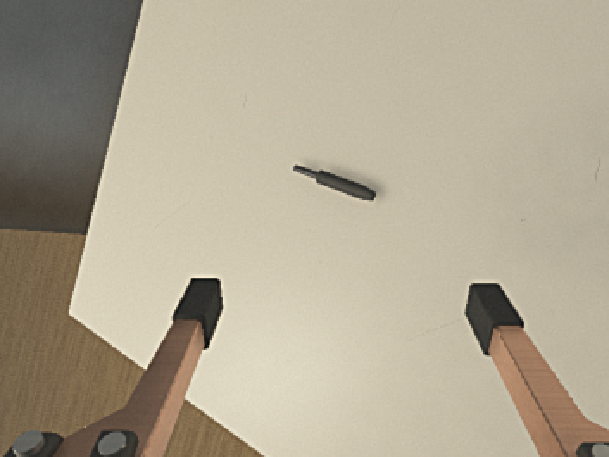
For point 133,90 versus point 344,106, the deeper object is point 133,90.
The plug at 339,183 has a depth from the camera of 23 centimeters.
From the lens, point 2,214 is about 58 centimeters away.
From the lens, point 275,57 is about 27 centimeters away.
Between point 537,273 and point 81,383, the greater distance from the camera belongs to point 81,383.
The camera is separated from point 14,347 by 214 centimeters.
